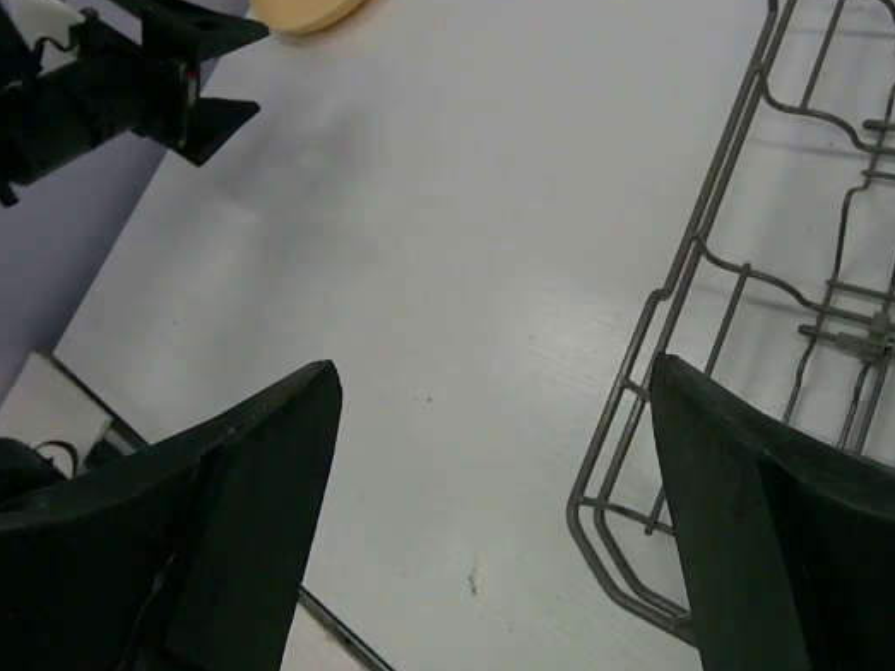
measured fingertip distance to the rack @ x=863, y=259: 300 mm.
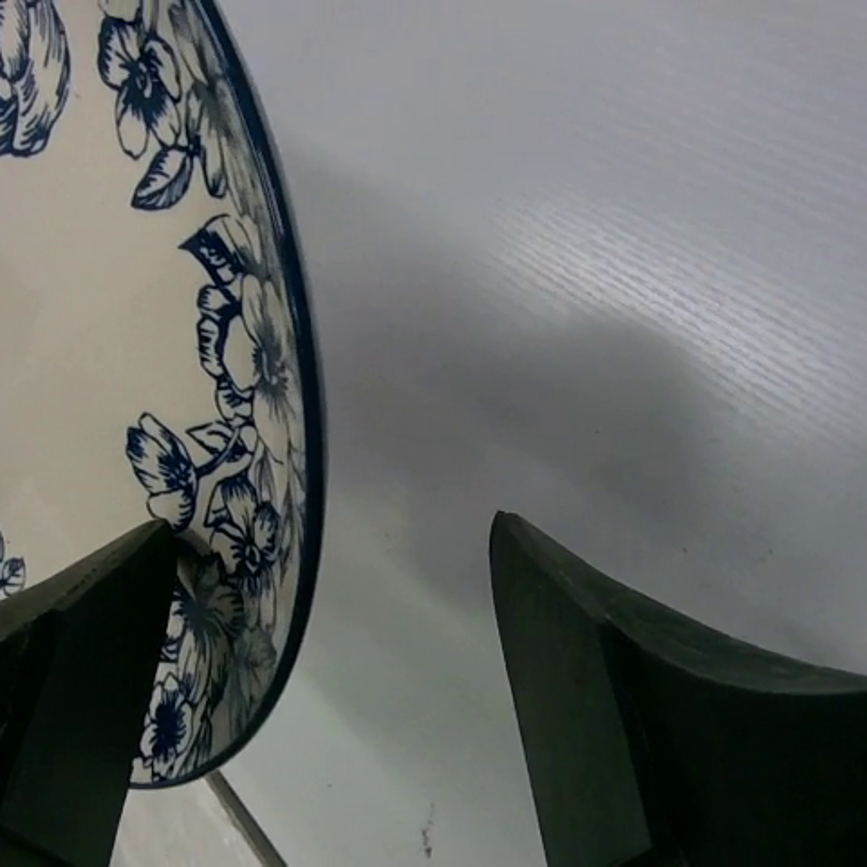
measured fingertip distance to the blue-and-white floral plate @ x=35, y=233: 86 mm.
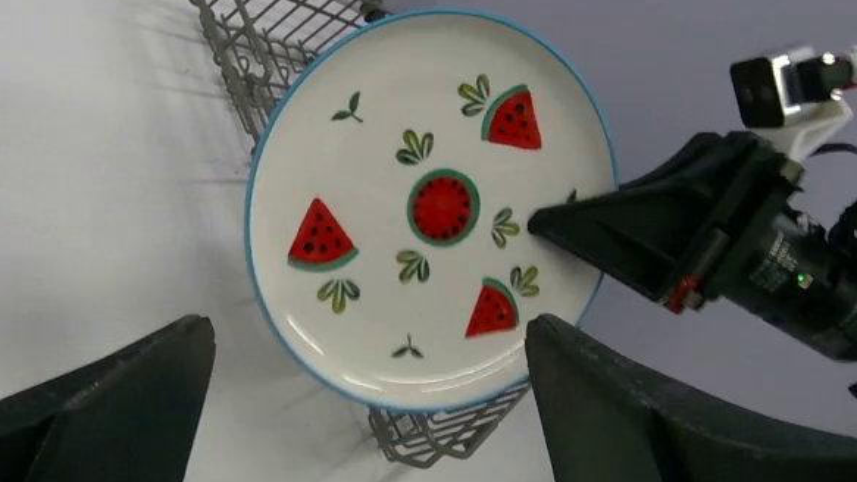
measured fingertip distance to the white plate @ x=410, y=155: 177 mm.
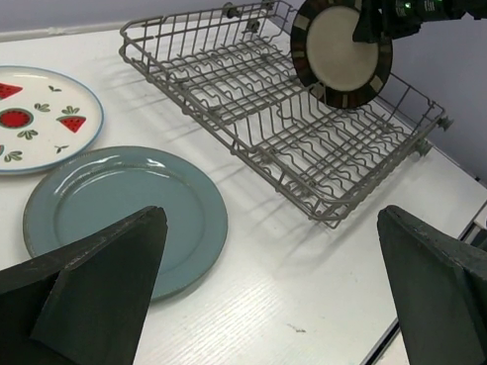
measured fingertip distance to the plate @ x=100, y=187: 394 mm.
